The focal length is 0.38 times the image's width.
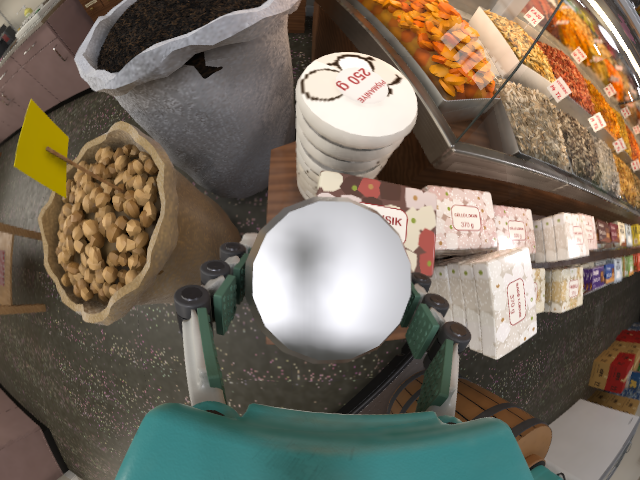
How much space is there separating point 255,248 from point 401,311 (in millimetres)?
73

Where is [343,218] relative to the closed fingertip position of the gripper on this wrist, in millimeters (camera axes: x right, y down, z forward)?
(7, -28, -41)

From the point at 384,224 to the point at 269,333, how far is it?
73 millimetres

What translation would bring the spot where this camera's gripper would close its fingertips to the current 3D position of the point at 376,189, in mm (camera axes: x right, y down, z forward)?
(66, -81, 140)

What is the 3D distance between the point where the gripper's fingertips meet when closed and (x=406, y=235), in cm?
17.0

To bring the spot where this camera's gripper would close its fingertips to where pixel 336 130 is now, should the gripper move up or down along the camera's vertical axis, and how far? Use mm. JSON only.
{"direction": "up", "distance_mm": 146}

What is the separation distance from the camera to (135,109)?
38.1 centimetres

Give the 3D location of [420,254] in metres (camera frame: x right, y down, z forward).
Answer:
(0.124, 0.018, 0.281)

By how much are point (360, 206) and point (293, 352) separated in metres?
0.076

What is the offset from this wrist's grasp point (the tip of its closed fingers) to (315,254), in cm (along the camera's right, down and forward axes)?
(-0.6, -1.2, -4.4)

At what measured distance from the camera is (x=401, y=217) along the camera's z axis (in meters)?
0.286

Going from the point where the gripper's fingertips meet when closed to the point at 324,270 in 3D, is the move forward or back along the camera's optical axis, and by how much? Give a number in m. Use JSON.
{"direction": "back", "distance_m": 0.045}

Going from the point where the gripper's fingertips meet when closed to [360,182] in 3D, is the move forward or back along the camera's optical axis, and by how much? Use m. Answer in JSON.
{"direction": "forward", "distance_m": 0.139}

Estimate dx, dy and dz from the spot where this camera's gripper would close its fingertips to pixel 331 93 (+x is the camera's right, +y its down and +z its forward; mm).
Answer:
(10, -198, 112)

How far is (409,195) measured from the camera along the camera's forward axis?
0.955 feet

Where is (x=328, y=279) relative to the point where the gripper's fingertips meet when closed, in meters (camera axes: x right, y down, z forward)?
(0.000, -0.002, -0.045)

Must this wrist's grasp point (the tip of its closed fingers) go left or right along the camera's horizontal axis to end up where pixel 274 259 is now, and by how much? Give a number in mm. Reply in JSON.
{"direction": "left", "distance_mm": 23}

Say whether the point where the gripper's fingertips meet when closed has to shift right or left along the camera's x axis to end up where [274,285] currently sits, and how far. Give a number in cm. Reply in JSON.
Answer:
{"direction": "left", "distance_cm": 2.3}

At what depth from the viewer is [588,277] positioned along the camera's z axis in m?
0.487

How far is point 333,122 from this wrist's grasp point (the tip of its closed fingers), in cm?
19.1
